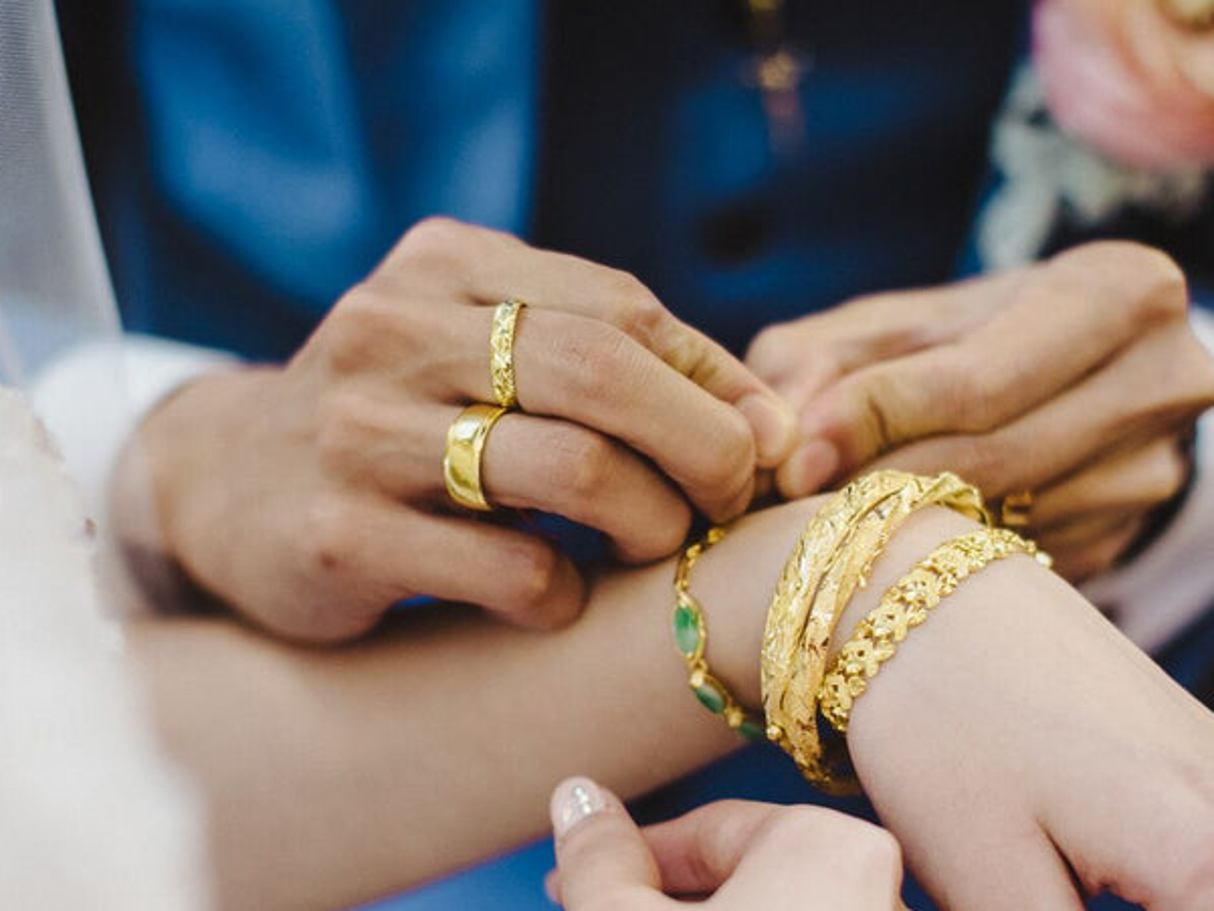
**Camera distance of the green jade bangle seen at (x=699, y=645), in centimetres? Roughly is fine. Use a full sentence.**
Looking through the camera, the green jade bangle seen at (x=699, y=645) is about 31 cm away.

